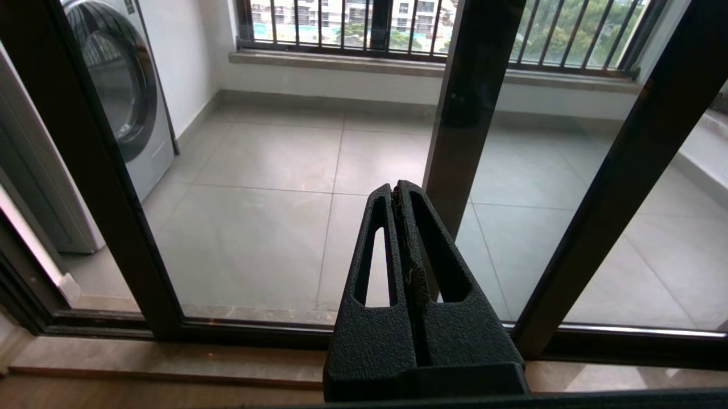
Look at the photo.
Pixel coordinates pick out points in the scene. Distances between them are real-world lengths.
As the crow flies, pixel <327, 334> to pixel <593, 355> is 0.779 metres.
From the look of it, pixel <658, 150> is 0.548 metres from the camera.
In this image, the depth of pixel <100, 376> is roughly 0.888 metres.
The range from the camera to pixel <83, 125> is 0.565 metres.
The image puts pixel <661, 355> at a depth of 1.044 metres.
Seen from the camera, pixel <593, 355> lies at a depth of 1.047 metres.
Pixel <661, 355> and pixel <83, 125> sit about 1.499 metres from each other.
